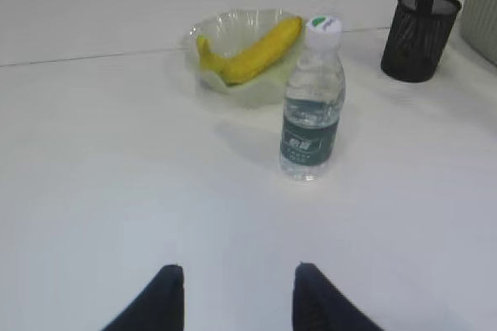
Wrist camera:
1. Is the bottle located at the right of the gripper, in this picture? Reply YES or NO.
YES
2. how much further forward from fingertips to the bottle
Approx. 298 millimeters
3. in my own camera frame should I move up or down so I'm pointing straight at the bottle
Up
